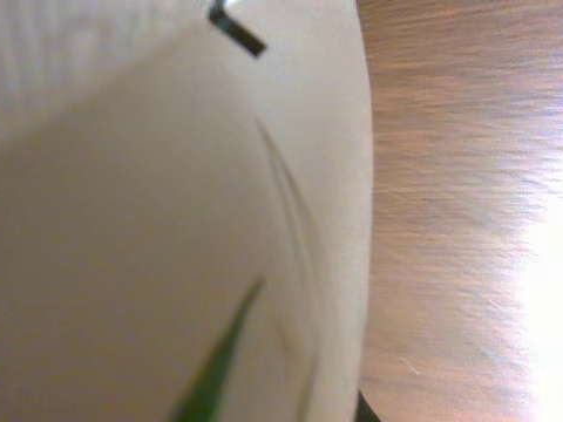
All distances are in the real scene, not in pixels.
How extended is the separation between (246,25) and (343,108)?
26 millimetres

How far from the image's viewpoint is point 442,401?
0.126 metres

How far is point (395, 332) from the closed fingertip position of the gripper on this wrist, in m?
0.042

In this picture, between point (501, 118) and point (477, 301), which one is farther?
point (477, 301)

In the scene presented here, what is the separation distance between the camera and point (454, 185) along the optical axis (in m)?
0.082

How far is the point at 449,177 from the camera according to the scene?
3.19 inches

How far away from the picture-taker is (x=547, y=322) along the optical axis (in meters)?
0.096

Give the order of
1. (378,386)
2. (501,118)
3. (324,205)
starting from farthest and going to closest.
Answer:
1. (378,386)
2. (324,205)
3. (501,118)

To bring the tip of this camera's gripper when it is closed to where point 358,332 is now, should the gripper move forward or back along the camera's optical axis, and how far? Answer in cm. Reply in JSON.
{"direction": "forward", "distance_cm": 2.1}

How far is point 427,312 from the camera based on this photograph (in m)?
0.105

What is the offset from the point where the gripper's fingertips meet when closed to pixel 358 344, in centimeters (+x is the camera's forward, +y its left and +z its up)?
(2.4, -2.8, -0.6)

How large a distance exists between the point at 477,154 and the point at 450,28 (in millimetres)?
25

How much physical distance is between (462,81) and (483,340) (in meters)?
0.072

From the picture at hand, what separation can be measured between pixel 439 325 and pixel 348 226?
4.0cm

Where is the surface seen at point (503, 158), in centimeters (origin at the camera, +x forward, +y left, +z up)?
(7.6, -4.3, 1.0)

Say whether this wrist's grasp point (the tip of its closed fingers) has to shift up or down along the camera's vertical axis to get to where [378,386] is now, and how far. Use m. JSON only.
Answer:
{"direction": "down", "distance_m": 0.025}

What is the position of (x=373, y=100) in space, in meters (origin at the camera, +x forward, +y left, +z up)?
(0.076, -0.018, 0.022)

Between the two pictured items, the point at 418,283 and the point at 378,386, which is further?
the point at 378,386

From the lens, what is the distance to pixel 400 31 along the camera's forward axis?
6.7 centimetres

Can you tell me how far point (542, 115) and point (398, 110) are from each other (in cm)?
2.4

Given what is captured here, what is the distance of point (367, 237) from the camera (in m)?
0.096

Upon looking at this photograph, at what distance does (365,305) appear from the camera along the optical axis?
0.110 metres

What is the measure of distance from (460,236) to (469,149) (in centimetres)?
2.2

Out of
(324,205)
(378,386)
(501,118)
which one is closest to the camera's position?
(501,118)

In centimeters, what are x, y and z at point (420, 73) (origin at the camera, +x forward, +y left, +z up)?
(7.1, -2.5, 2.5)

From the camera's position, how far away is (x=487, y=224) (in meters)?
0.085

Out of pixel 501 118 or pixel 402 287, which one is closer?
pixel 501 118
